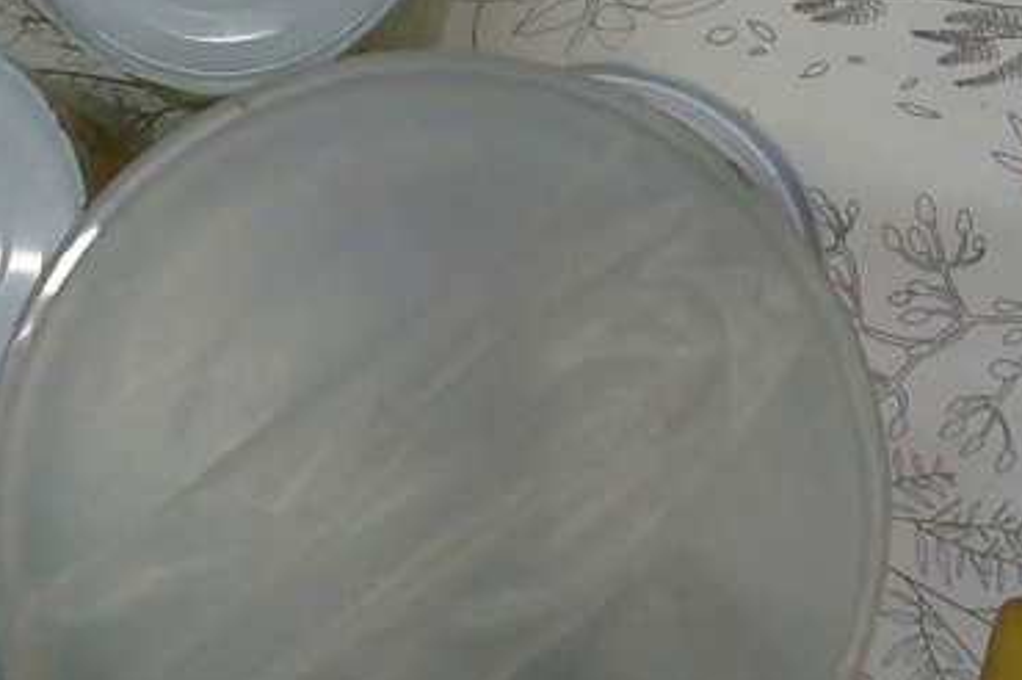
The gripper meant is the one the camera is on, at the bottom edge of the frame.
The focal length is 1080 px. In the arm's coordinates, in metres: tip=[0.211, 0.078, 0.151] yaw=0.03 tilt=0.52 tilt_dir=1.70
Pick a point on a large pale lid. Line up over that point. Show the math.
Large pale lid: pixel (429, 471)
Going straight down, the gripper lands at: (449, 662)
Offset right in the picture ~ 0.000 m
Offset up in the picture ~ 0.017 m
Picture right, in the arm's axes = (cos(yaw), sin(yaw)) = (cos(0.03), sin(0.03)) = (1.000, 0.030)
Picture up, in the arm's axes = (-sin(yaw), cos(yaw)) = (-0.030, 1.000)
Move = offset right * picture right + offset up * picture up = 0.000 * (1.000, 0.030) + 0.017 * (-0.030, 1.000) = (-0.001, 0.017) m
Target = tip + move = (0.211, 0.078) + (-0.001, 0.017) = (0.210, 0.095) m
Distance to move = sqrt((-0.001)**2 + 0.017**2) = 0.017 m
Lined up already (within 0.02 m)? 0.017 < 0.02, so yes
